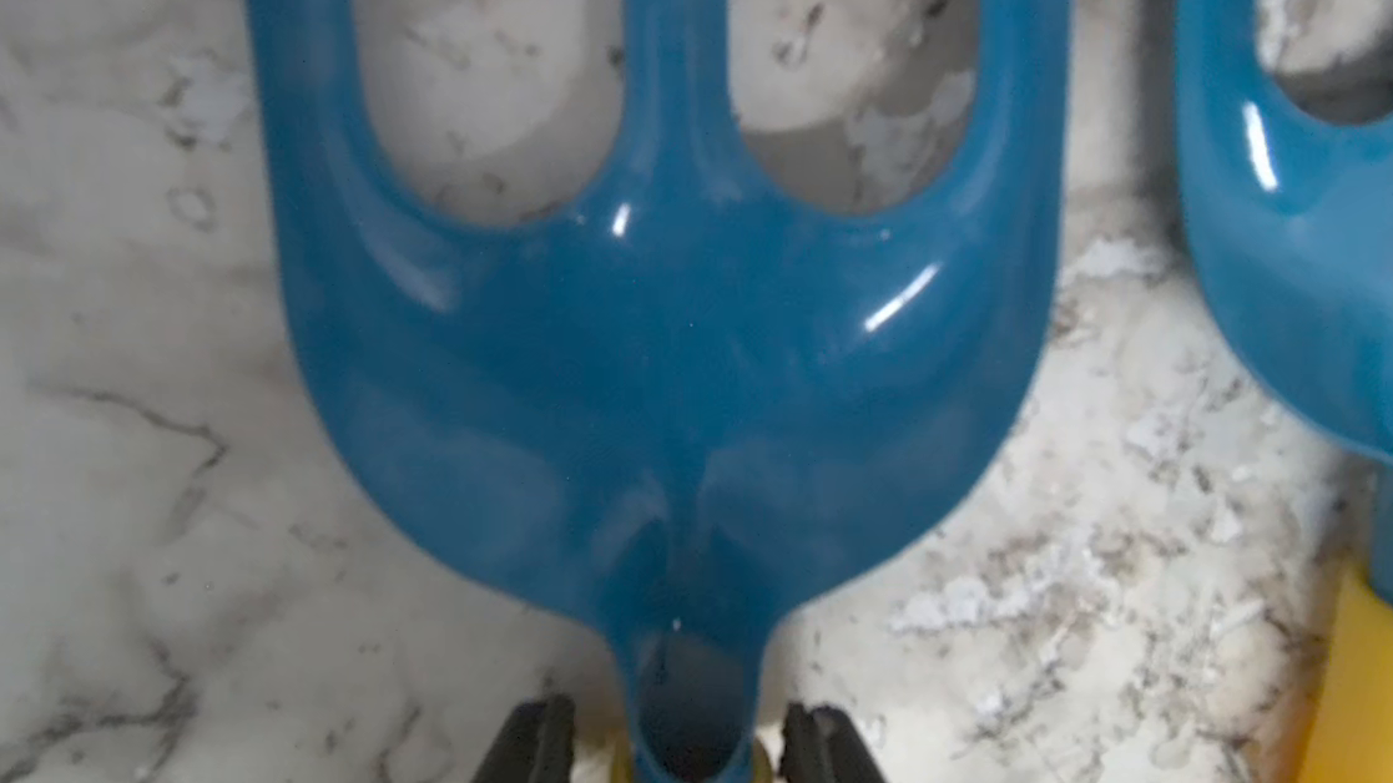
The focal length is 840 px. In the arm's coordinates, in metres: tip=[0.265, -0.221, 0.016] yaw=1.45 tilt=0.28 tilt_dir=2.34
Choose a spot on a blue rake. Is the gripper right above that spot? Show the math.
Blue rake: at (659, 339)
Spot straight below the gripper: (676, 747)
Gap right in the image ≈ -0.003 m
Gap up in the image ≈ 0.047 m
Image right, in the arm's axes = (cos(yaw), sin(yaw)) = (cos(1.45), sin(1.45)) = (0.121, 0.993)
Image up, in the arm's axes = (-sin(yaw), cos(yaw)) = (-0.993, 0.121)
Move = gap right × image right + gap up × image up = -0.003 × (0.121, 0.993) + 0.047 × (-0.993, 0.121) = (-0.047, 0.003) m
Goal = tip + move = (0.265, -0.221) + (-0.047, 0.003) = (0.218, -0.218) m
Distance to move = √((-0.047)² + 0.003²) = 0.047 m
Lined up (within 0.02 m)? 0.047 ≥ 0.02, so no
